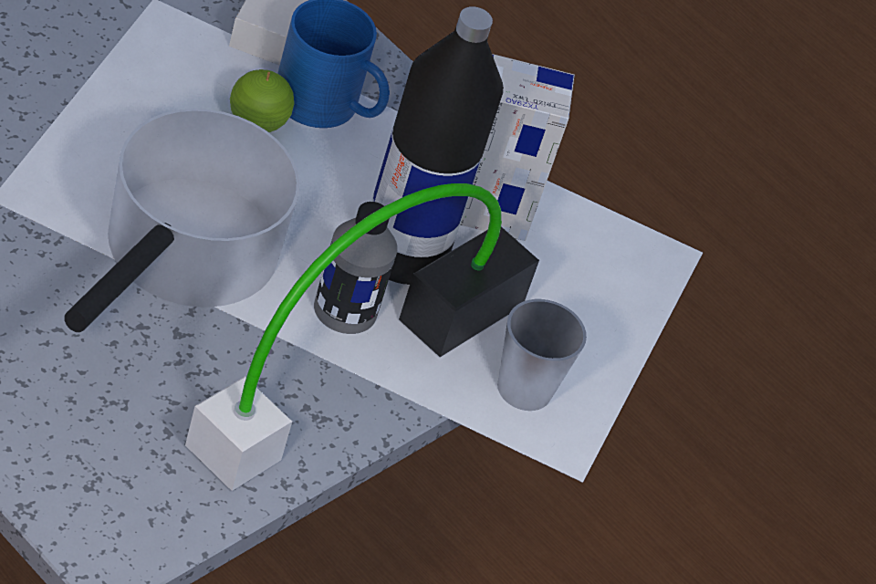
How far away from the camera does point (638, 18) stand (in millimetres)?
4411

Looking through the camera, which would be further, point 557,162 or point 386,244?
point 557,162

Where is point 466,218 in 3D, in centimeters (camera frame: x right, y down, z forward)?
(2.8, -7.2, 288.0)

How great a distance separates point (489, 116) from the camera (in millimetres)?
2674

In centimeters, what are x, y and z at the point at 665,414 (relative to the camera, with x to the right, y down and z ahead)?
(30.2, 16.3, 388.2)

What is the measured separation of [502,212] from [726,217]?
4.399ft

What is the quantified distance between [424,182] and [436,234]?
73 millimetres

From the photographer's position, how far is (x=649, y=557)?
3.71 meters

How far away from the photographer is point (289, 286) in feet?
9.13

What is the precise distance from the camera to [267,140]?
9.124 feet

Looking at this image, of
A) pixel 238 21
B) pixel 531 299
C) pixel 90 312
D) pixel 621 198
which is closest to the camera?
pixel 90 312

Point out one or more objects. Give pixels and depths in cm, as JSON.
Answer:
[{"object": "cup", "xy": [538, 352], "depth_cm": 276.1}, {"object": "mug", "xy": [330, 63], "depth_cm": 287.1}]

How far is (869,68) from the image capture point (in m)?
4.45

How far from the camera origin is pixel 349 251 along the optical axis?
2.69 meters

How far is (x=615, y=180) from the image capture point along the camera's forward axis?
13.660ft

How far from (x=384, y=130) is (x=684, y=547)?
0.99 meters

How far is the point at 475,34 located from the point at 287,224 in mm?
267

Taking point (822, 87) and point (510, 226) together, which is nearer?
point (510, 226)
